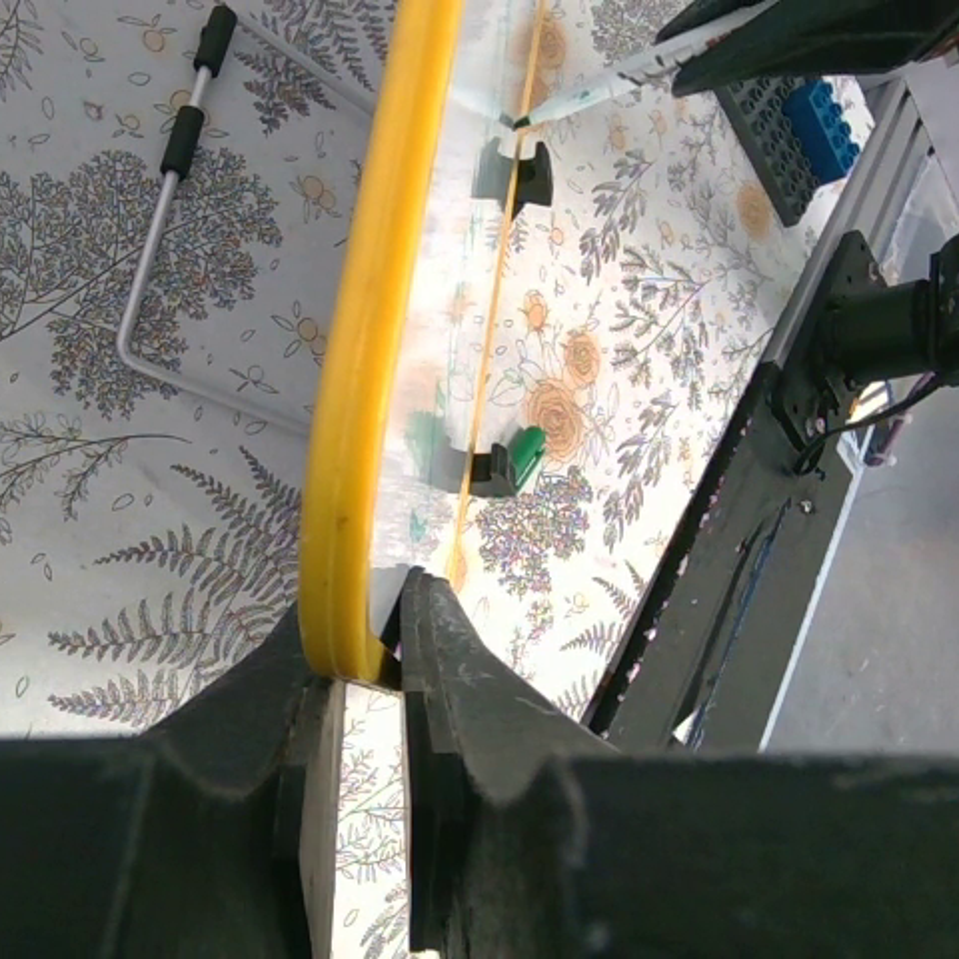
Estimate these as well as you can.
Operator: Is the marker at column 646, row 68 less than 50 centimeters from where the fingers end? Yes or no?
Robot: Yes
